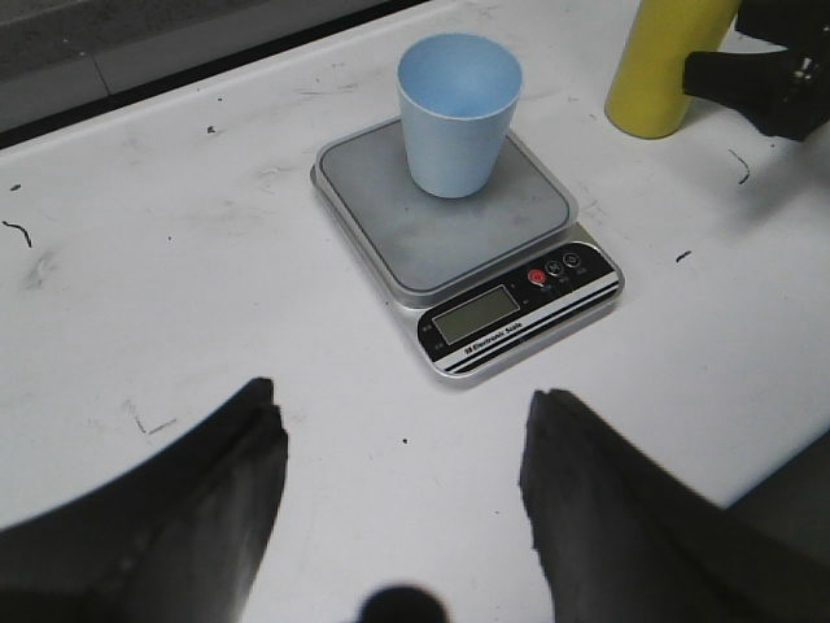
Question: What's the cup @ [459, 81]'s width?
Answer: Approximately 66 mm

Question: What's the camera's distance to the cup @ [459, 81]?
Answer: Approximately 414 mm

Question: What is the length of the cup @ [459, 81] at its widest or tallest, whichever is longer?
Answer: Approximately 101 mm

